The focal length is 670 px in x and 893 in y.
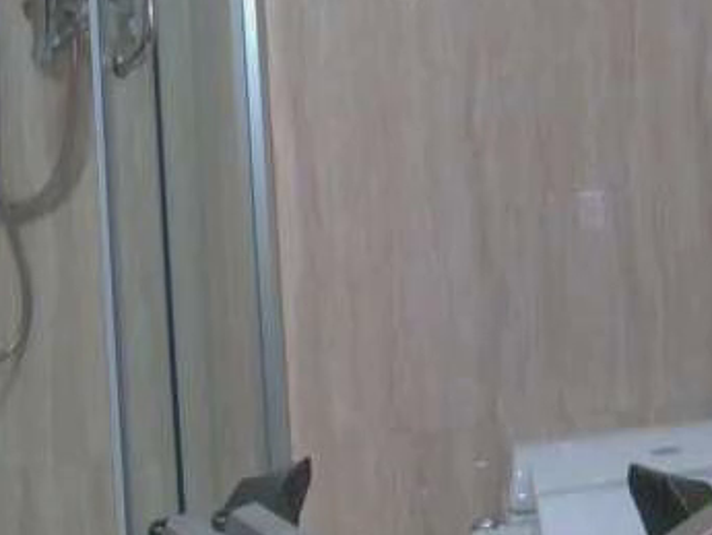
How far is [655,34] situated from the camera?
36.37 inches

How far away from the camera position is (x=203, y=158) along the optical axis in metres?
0.96

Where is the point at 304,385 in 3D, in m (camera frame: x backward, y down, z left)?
(-0.979, 0.129, 0.070)

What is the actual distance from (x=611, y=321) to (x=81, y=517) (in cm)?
78.2

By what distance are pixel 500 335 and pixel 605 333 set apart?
0.15 meters

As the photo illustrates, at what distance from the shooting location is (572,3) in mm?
947

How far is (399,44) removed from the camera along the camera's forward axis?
38.82 inches

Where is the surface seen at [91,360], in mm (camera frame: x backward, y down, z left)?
(-974, 97, 361)

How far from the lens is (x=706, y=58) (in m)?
0.91

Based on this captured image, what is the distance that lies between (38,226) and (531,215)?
69.3 centimetres

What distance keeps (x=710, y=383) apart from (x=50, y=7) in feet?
3.24

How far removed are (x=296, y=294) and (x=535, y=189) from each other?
0.37 m

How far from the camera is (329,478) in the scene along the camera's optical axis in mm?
963

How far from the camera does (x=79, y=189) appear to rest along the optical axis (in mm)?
974

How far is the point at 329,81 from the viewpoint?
1.00 metres

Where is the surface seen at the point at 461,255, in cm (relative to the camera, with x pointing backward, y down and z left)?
(-95.9, -1.3, -15.7)

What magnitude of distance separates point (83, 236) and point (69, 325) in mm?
95

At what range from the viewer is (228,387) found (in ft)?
3.07
